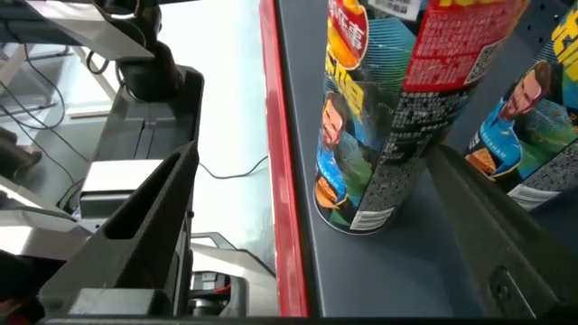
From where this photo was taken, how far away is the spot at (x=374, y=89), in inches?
The depth is 4.3 in.
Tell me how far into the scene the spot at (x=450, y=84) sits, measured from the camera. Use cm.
Estimated at 10.1 cm.
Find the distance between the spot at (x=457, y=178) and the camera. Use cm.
Approximately 10.1 cm.
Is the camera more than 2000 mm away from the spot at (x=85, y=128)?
no
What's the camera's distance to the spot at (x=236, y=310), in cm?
The depth is 85.0 cm.
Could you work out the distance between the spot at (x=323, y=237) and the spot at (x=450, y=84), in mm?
approx 143 mm
